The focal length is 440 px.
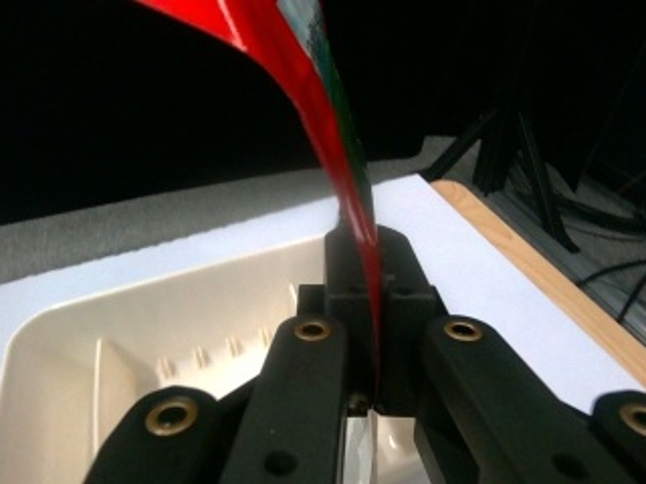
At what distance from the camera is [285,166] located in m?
1.41

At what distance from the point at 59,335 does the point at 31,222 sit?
1446mm

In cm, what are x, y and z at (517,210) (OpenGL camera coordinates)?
(63.7, 10.2, -143.9)

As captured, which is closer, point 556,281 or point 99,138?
point 556,281

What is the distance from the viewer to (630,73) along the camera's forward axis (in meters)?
1.05

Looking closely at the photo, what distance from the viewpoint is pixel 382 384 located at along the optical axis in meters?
0.08

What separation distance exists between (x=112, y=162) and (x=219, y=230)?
91.6 centimetres

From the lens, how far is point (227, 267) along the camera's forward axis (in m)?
0.28

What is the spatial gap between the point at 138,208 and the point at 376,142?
83.4 centimetres

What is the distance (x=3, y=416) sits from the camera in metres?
0.21

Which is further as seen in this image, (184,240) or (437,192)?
(437,192)

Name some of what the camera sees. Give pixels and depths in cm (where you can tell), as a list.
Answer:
- red packet (336, 130)
- tray (43, 353): 25.8 cm

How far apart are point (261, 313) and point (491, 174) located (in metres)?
1.32

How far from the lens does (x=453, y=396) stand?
0.06 metres

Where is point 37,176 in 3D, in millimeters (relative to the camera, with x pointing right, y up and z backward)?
(-761, 175, -1153)

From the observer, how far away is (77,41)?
3.177 ft

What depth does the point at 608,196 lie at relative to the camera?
1.43 m

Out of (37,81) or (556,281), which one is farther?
(37,81)
